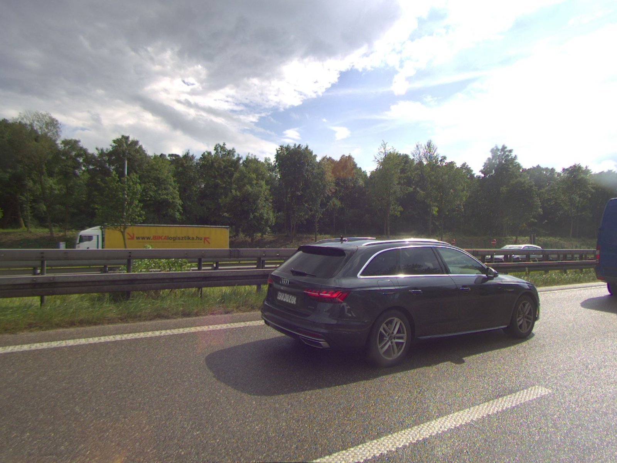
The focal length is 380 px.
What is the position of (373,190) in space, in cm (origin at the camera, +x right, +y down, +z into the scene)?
(1084, -674, 6497)

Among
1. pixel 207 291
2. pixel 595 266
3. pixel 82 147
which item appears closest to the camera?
pixel 207 291

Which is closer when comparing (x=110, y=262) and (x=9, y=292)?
(x=9, y=292)

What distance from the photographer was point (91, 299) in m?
6.50

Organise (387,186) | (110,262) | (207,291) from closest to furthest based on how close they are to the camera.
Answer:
(207,291) → (110,262) → (387,186)

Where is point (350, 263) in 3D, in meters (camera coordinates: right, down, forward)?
(0.48, 0.35, 4.39)

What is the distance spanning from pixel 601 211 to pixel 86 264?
13.2 meters

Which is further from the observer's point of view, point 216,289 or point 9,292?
point 216,289

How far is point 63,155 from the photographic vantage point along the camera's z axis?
54269 mm

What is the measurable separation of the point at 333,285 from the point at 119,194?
100ft

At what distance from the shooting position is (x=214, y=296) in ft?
23.8

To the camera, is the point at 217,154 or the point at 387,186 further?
the point at 387,186

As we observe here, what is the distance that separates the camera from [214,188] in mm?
58646

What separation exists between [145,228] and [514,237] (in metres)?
63.9

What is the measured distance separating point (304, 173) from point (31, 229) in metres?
40.9

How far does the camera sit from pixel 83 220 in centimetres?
6499

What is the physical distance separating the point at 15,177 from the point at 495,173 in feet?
284

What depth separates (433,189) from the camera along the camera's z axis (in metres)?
66.6

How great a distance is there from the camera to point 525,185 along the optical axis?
6906 cm

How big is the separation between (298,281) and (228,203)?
168 feet

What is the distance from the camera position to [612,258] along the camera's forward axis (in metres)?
10.2

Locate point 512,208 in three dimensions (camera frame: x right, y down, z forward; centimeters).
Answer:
(3647, -385, 6972)

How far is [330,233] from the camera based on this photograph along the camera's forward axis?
226 feet
